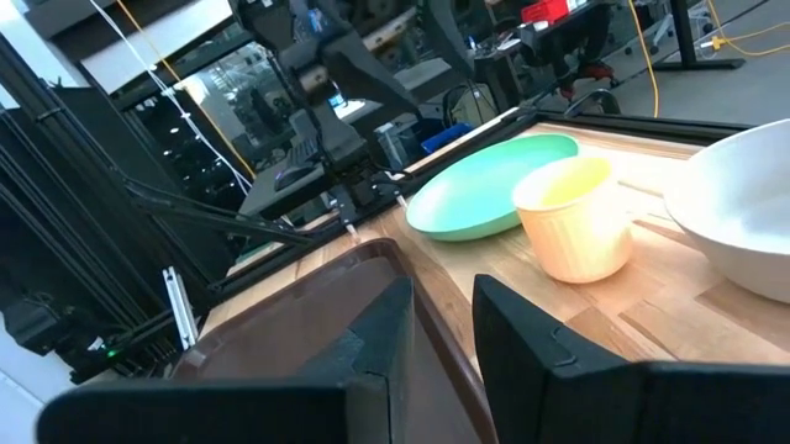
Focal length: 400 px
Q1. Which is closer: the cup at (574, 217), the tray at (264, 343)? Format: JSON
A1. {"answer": "cup"}

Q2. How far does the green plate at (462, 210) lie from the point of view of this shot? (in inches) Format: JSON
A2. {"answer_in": 23.7}

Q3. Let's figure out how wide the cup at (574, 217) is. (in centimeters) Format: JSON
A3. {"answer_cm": 7.8}

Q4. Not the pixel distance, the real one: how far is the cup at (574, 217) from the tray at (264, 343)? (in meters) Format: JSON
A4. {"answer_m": 0.429}

